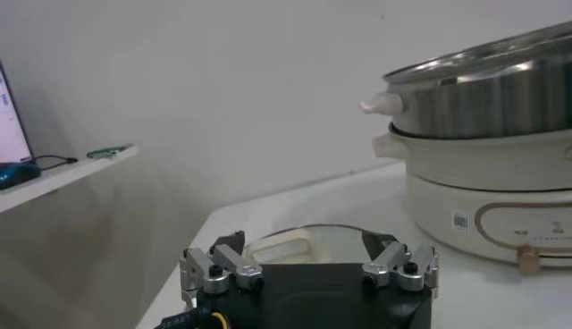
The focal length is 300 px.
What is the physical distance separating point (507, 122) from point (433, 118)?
2.64 inches

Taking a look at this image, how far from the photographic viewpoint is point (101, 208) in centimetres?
78.4

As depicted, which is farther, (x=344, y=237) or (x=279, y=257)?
(x=344, y=237)

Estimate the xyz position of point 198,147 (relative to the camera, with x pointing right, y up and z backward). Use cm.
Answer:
(-21.4, 5.5, -72.3)

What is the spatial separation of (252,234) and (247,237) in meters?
0.011

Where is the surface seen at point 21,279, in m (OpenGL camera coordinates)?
(-0.784, -0.325, -0.866)

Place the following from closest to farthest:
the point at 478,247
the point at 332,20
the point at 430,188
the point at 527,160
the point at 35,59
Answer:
the point at 527,160 < the point at 478,247 < the point at 430,188 < the point at 332,20 < the point at 35,59

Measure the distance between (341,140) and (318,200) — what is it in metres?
0.166

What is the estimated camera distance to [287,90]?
2.210 feet

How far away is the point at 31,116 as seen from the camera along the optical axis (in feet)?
2.389

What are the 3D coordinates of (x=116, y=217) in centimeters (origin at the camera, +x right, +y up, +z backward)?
(-45.6, -13.0, -78.9)

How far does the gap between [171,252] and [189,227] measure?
9.7cm

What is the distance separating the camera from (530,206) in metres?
0.274

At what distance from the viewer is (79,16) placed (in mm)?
657

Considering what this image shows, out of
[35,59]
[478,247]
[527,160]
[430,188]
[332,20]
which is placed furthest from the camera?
[35,59]

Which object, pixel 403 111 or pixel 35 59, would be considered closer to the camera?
pixel 403 111

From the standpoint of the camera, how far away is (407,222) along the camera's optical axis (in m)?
0.448

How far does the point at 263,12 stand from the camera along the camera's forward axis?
632 mm

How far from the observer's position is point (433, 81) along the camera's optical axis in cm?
30.1

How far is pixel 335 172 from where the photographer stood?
720 mm

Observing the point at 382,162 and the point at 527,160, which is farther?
the point at 382,162

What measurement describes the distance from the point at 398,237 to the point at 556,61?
26.4 cm

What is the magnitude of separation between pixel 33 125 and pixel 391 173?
2.891ft
